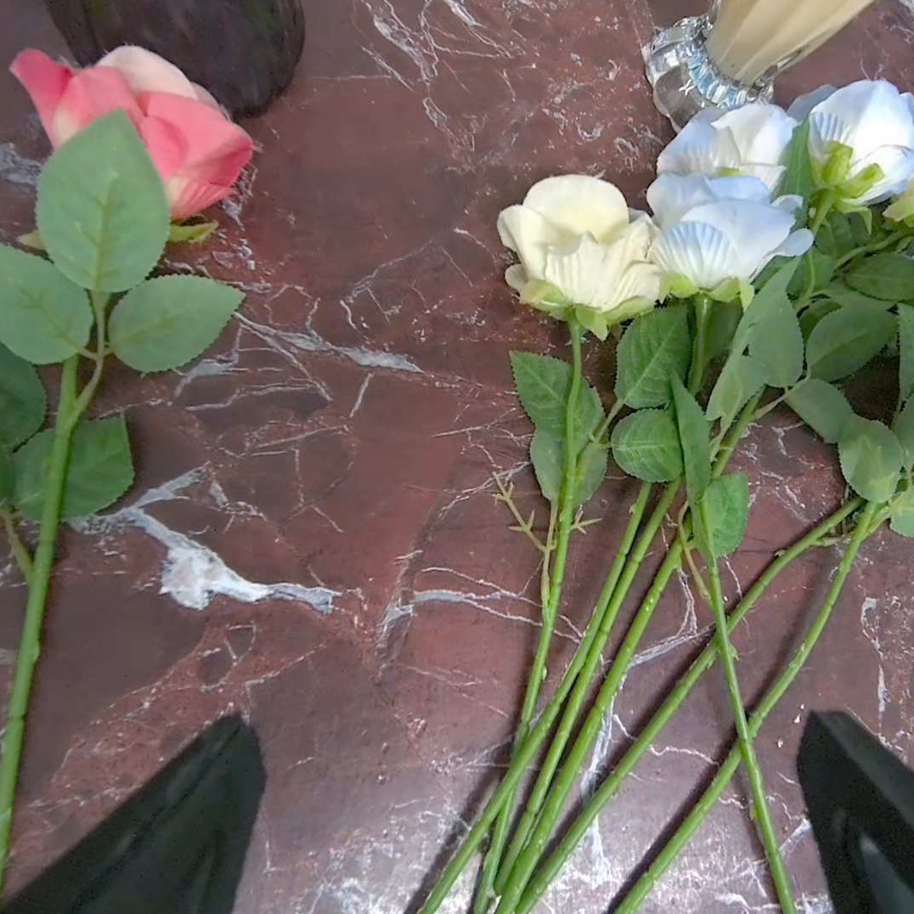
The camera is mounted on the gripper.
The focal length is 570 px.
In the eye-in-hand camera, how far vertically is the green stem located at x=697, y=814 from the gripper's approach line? down 7.1 inches
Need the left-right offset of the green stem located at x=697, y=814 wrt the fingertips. right 3.0 inches
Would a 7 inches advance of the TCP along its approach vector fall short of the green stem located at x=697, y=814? no
